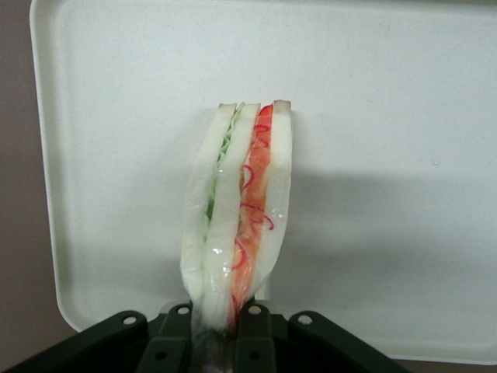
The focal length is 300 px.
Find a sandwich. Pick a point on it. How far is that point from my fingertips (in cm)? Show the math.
Where the fingertips would meet: at (228, 287), depth ≈ 16.3 cm
Sandwich: at (237, 210), depth ≈ 13.8 cm
Ahead = object depth − fingertip depth = 13.8 − 16.3 = -2.5 cm
Right of the fingertips ≈ 0.6 cm
Down from the fingertips ≈ -4.3 cm
Total distance = √(ahead² + right² + down²) = √((-2.5)² + 0.6² + (-4.3)²) = 5.0 cm
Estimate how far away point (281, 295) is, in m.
0.238
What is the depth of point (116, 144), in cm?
21.7
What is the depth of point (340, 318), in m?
0.241
